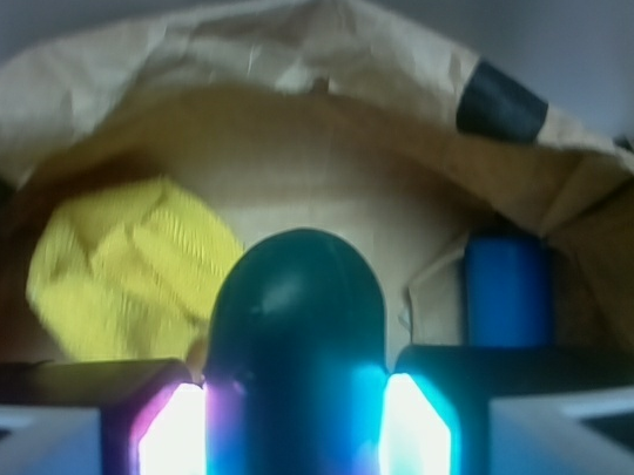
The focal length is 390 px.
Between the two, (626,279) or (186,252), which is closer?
(626,279)

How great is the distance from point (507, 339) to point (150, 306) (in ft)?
0.465

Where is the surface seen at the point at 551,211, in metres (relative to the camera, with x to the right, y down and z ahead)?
(0.075, -0.008, 0.127)

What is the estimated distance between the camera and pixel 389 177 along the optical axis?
0.187 meters

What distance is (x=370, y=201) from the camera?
0.615 feet

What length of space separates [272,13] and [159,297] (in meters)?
0.108

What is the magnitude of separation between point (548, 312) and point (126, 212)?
17.8 cm

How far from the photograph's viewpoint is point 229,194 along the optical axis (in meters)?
0.179

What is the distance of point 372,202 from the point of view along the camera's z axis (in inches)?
7.39

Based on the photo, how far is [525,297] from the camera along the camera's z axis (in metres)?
0.162

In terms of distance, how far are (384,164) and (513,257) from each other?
0.069 metres

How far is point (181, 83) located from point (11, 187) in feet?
0.194

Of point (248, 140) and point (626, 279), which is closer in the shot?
point (626, 279)

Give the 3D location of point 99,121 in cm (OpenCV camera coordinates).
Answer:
(-6.2, -3.3, 10.4)

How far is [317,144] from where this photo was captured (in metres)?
0.180

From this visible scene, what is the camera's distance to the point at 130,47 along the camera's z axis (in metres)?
0.103

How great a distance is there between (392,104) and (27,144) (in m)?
0.106

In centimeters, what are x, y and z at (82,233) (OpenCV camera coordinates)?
(-8.6, -0.2, 13.4)

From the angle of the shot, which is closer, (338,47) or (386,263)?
(338,47)

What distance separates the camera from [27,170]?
0.343ft

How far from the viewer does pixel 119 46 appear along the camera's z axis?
0.103 m
